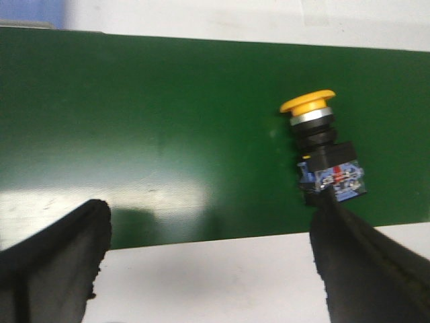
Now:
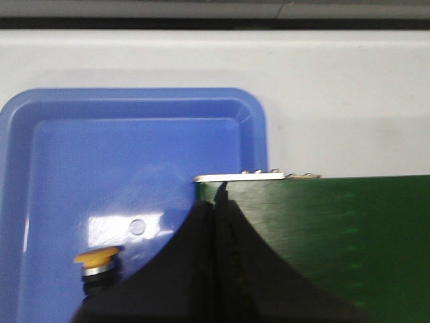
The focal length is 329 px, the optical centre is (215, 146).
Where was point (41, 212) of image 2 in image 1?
out of view
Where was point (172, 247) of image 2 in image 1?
on the gripper
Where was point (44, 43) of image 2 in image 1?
out of view
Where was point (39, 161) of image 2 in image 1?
out of view
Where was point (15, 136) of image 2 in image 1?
out of view
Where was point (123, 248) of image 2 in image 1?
out of view
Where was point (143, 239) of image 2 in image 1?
out of view
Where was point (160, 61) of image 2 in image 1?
out of view
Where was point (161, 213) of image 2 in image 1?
out of view
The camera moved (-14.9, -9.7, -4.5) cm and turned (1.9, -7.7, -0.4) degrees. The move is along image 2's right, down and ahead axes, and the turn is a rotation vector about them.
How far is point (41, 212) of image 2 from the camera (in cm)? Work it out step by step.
In image 1: out of view, so can't triangulate
Depth by eye ~ 32.7 cm
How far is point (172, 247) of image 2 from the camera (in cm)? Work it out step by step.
In image 1: it moves with the camera, so can't triangulate
Depth by eye ~ 8.3 cm
